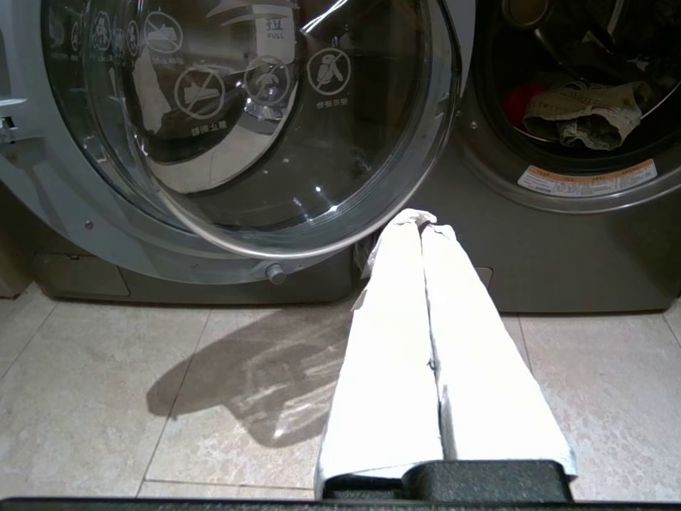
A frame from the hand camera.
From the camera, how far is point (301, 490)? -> 71.9 centimetres.
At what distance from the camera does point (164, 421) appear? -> 82.8 centimetres.
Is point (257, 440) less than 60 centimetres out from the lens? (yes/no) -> No.
